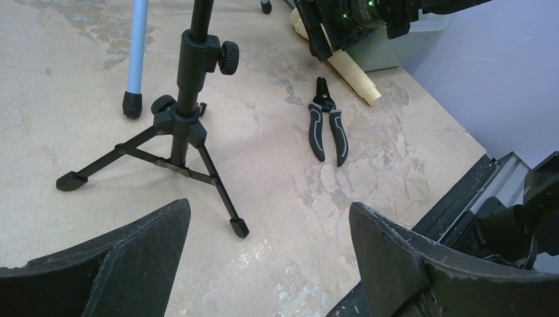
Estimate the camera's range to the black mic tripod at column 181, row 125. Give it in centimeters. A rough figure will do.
22 cm
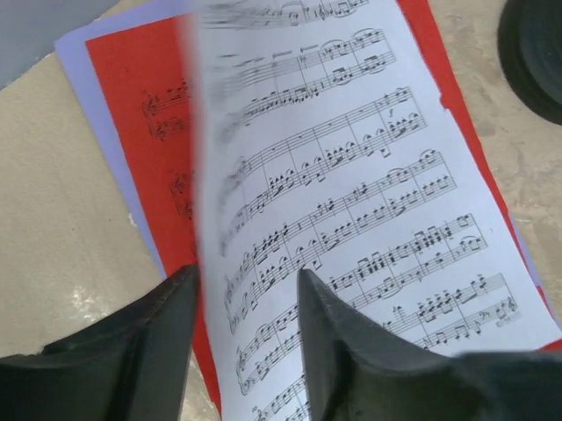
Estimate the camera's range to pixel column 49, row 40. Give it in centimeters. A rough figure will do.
23 cm
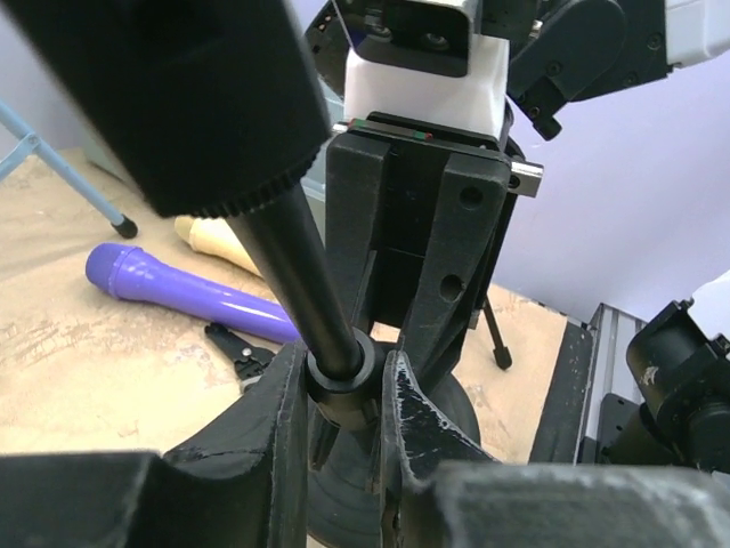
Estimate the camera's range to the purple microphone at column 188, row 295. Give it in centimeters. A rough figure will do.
44 cm
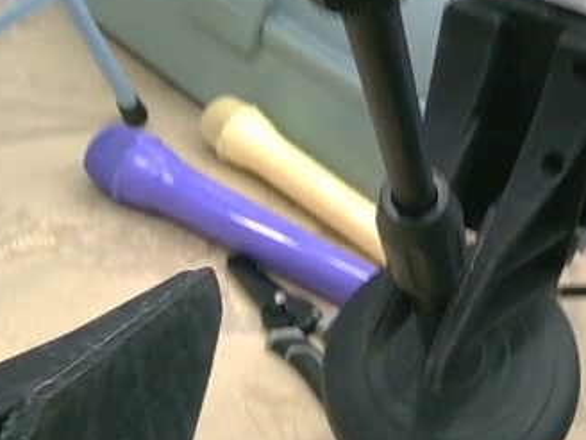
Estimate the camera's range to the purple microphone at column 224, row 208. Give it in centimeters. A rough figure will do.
53 cm
